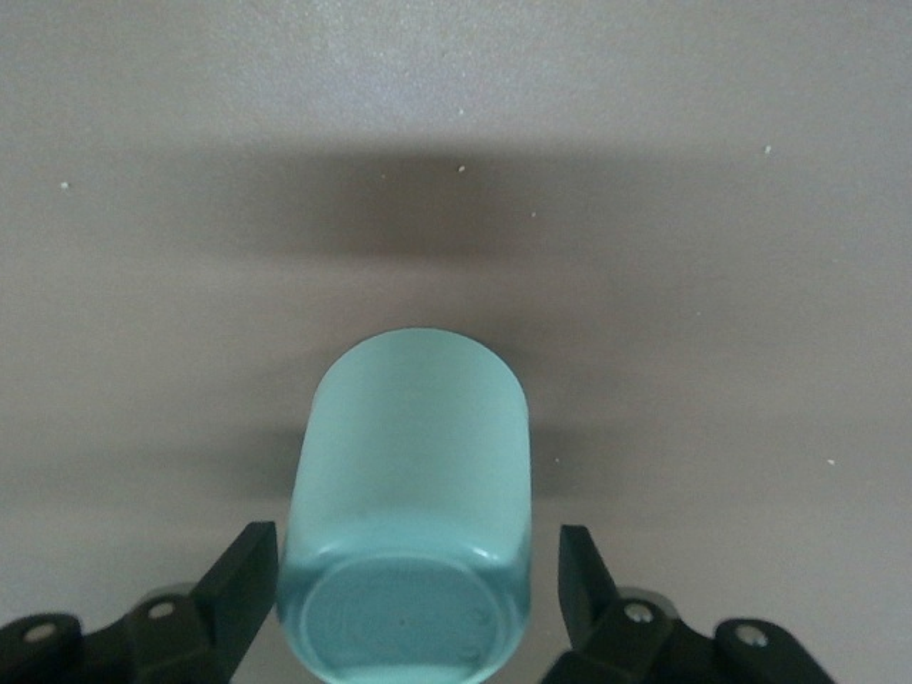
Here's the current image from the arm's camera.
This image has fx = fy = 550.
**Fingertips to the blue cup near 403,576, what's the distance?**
0.053 metres

